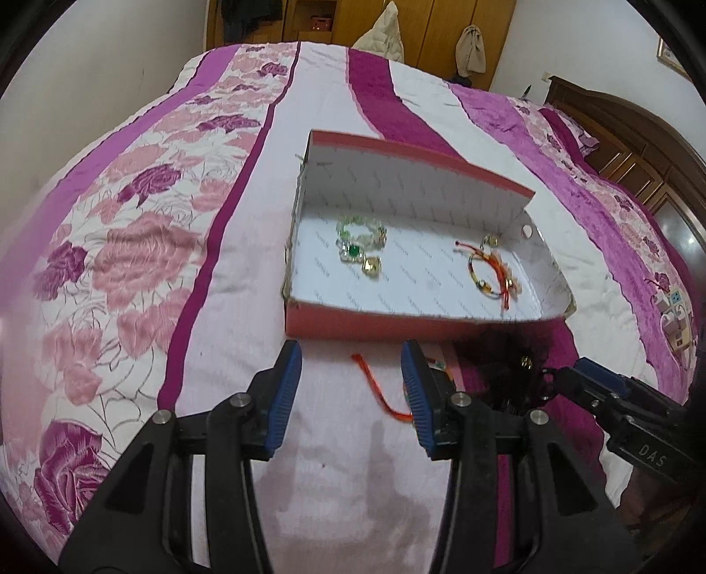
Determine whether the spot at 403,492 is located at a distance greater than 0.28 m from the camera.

Nope.

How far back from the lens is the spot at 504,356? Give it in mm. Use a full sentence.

The spot at 504,356 has a depth from the camera of 169 mm.

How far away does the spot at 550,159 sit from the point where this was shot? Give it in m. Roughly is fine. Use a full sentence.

The distance from the camera to the spot at 550,159 is 0.81 m.

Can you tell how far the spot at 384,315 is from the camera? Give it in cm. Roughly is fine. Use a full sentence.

The spot at 384,315 appears at a camera distance of 16 cm.

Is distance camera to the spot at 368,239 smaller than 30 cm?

Yep.

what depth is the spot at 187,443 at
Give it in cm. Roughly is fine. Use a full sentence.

From the lens, the spot at 187,443 is about 6 cm away.

